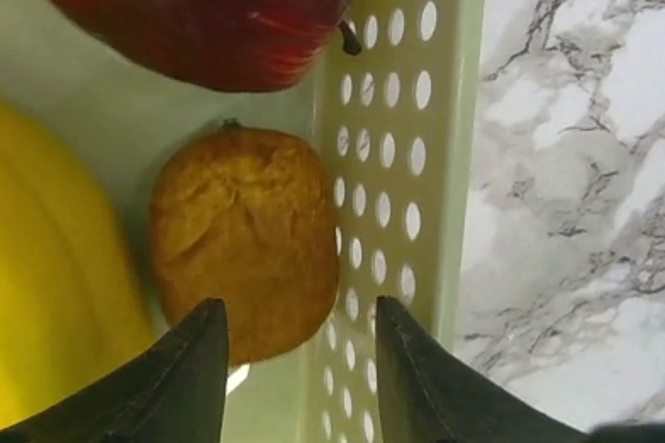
1. Determine whether the brown round toy fruit is narrower than 0.03 m.
a) No
b) Yes
a)
2. camera to the brown round toy fruit distance pls
a) 0.170 m
b) 0.097 m
a)
